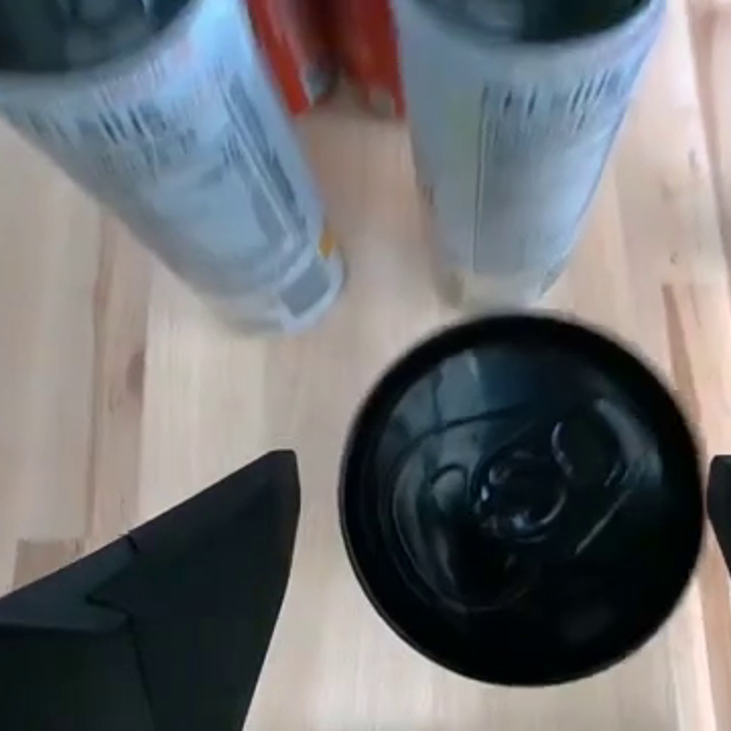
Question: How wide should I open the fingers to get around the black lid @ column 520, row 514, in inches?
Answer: 2.2 inches.

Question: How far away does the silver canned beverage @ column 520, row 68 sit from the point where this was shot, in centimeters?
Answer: 12.0 centimeters.

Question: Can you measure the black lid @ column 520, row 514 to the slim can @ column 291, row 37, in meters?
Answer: 0.214 meters.

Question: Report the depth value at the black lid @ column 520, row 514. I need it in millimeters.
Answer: 101 millimeters.

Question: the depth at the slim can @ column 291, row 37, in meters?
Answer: 0.242 meters.

